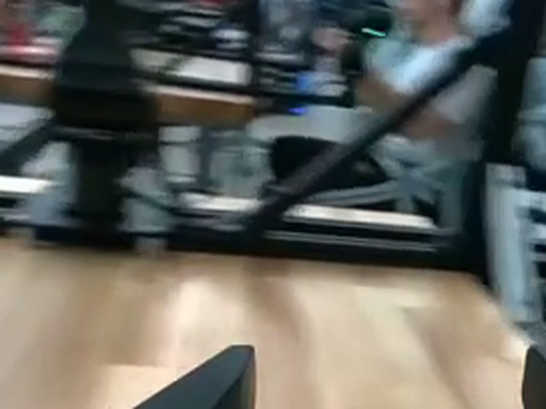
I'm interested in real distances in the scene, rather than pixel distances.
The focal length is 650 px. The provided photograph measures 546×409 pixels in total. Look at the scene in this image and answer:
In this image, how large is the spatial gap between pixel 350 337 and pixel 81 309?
0.197m

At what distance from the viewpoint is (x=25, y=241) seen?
590 millimetres

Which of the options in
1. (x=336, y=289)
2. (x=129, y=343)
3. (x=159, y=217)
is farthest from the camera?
(x=159, y=217)

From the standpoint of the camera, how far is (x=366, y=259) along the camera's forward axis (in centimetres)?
62.5

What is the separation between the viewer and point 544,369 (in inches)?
3.70

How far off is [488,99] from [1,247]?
448 millimetres

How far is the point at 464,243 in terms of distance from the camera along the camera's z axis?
624mm

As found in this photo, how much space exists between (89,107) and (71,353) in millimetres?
225

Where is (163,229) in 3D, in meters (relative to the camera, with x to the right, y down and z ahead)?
(-0.096, 0.023, 0.593)

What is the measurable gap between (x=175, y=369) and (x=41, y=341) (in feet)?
0.301

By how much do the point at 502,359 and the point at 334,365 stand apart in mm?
133

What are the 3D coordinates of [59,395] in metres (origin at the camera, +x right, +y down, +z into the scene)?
(-0.121, 0.110, 0.375)

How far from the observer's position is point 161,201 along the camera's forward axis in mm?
636

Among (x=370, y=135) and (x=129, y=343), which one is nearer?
(x=129, y=343)

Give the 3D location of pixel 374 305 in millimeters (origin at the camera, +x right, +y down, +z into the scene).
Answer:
(85, 85, 535)

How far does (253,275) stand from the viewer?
571 mm

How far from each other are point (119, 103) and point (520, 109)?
35.4 centimetres

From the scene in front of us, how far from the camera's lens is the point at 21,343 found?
16.87 inches

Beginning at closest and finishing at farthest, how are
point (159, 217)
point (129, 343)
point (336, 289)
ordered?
point (129, 343) → point (336, 289) → point (159, 217)

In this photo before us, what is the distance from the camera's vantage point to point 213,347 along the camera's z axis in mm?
444

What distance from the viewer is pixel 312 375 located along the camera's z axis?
1.377 feet

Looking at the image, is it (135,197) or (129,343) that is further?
(135,197)
